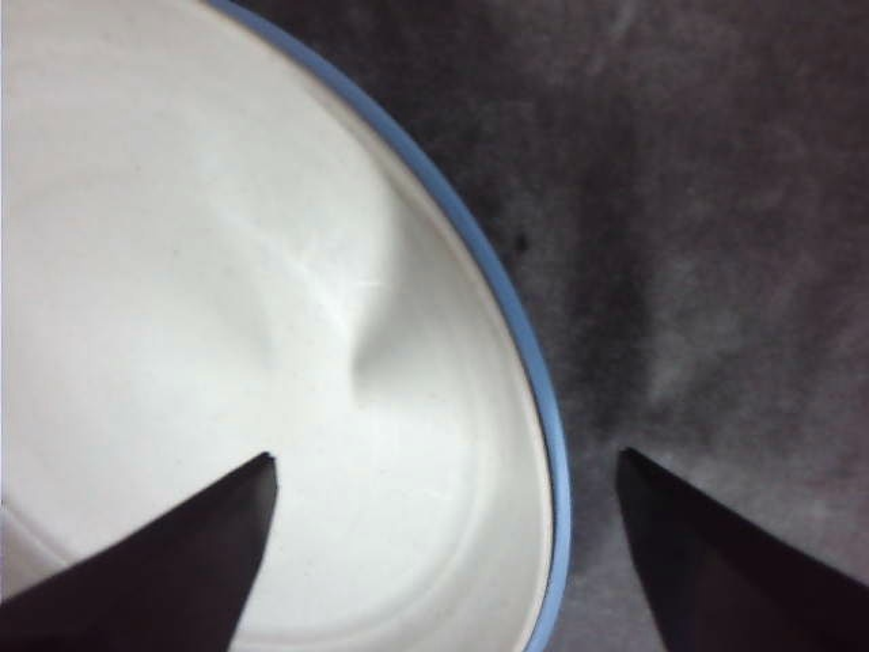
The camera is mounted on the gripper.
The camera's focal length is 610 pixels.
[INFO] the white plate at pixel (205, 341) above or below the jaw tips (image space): above
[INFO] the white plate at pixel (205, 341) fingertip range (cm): 7.5
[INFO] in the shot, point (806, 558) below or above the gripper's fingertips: below
